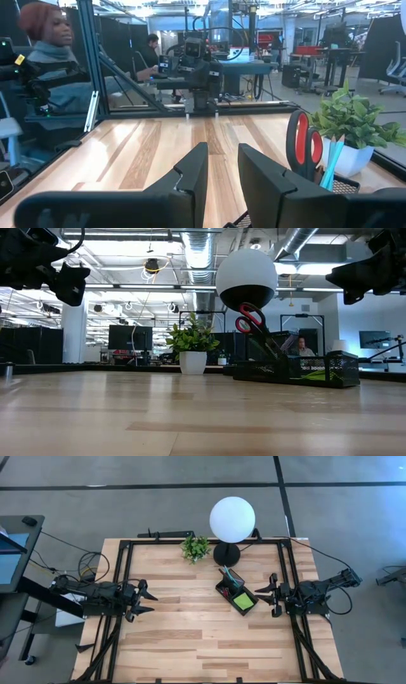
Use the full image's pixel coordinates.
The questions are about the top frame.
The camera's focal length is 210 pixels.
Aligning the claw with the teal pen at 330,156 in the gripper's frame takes 0.141 m to the right and 0.076 m down.
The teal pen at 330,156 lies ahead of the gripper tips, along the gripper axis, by 0.116 m.
